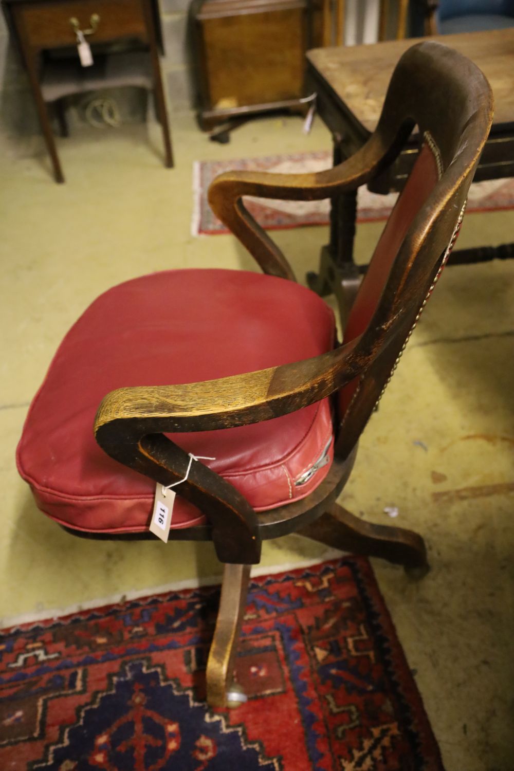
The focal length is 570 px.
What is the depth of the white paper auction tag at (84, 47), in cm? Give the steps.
Edge pixels: (79, 30), (88, 67)
Real size ≈ 15.5 cm
Size in pixels = √((88 - 79)² + (67 - 30)²) = 38 px
Distance from the camera = focal length × real size / size in pixels = 570 × 15.5 / 38 = 232.5 cm
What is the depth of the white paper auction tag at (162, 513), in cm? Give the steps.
Edge pixels: (166, 487), (158, 538)
Real size ≈ 7.0 cm
Size in pixels = √((166 - 158)² + (538 - 487)²) = 52 px
Distance from the camera = focal length × real size / size in pixels = 570 × 7.0 / 52 = 76.7 cm
